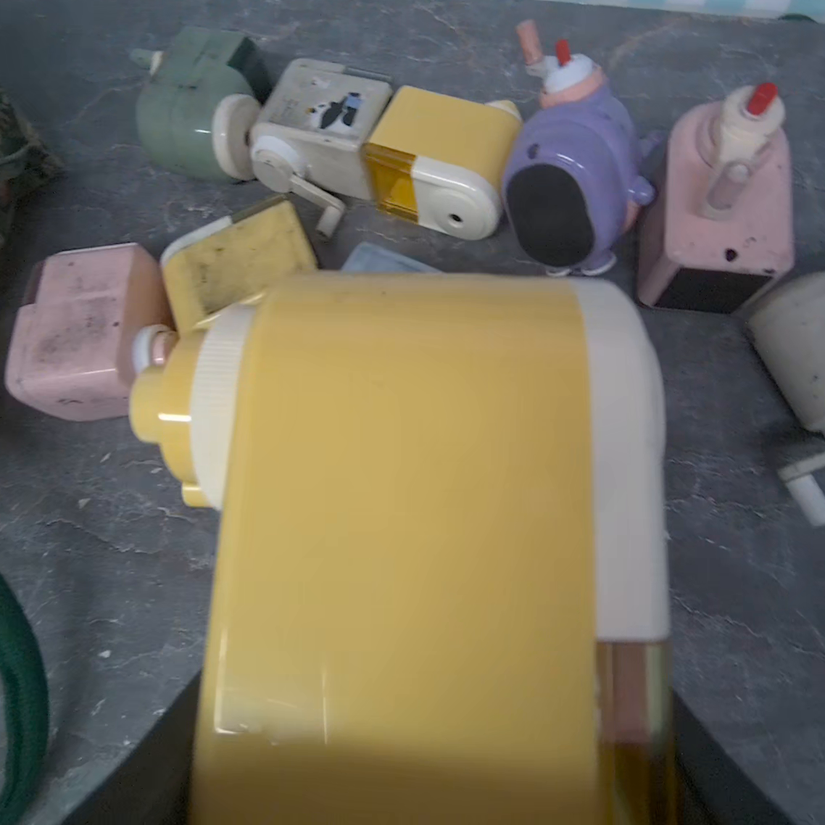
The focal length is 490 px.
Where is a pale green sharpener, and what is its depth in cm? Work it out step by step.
Location: (202, 98)
Edges: (188, 175), (206, 29)
Size in pixels = √((206 - 188)² + (175 - 29)²) = 147 px
Physical size ≈ 9.5 cm
Depth = focal length × physical size / size in pixels = 490 × 9.5 / 147 = 31.7 cm
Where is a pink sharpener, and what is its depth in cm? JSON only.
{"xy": [90, 330], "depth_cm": 24.9}
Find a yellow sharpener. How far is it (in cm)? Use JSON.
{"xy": [438, 143], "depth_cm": 28.7}
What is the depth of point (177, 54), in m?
0.33
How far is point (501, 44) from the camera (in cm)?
38.7
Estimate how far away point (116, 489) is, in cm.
27.3
